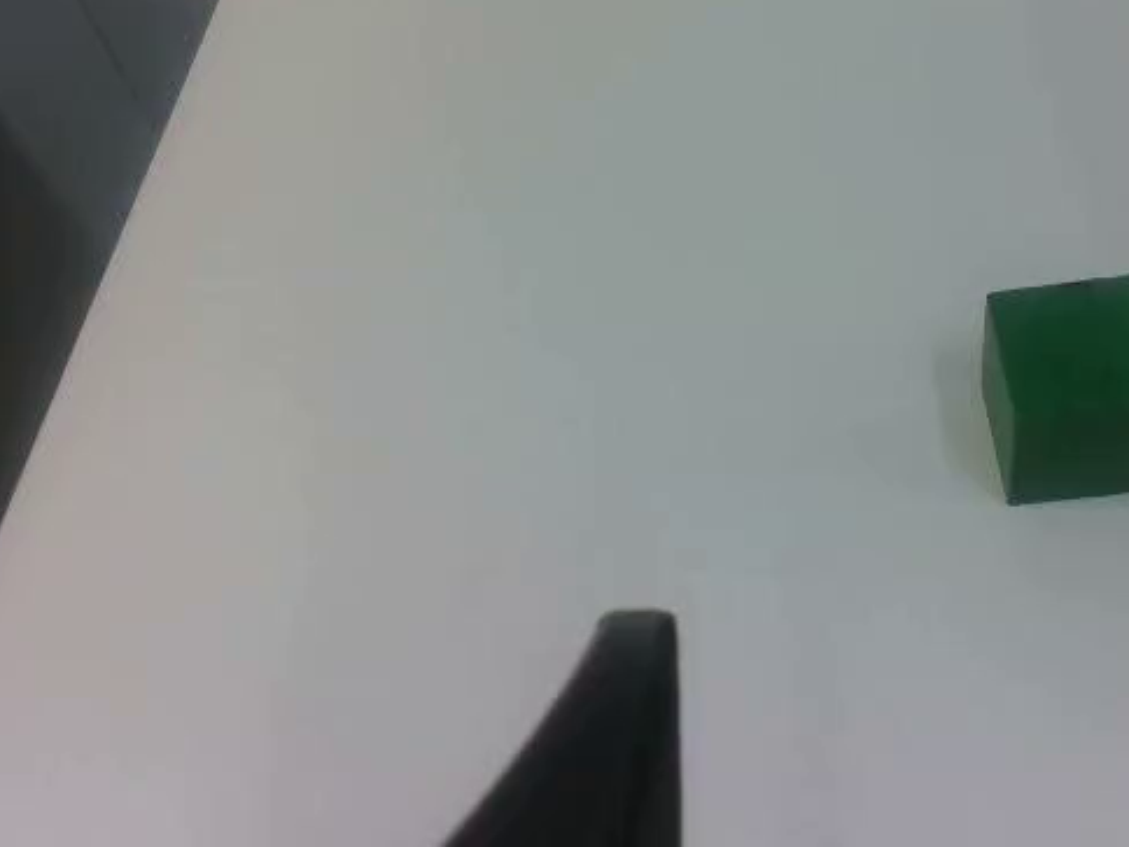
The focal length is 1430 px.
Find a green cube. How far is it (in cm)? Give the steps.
Pixel: (1083, 397)
Edge pixels: (1067, 283), (1095, 495)
Apparent size = sqrt((1095 - 1067)^2 + (495 - 283)^2) = 214 px
Physical size: about 6.7 cm
Depth = focal length * physical size / apparent size = 1430 * 6.7 / 214 = 44.8 cm
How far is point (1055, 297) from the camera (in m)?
0.441
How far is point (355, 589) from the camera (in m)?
0.459
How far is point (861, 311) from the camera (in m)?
0.509
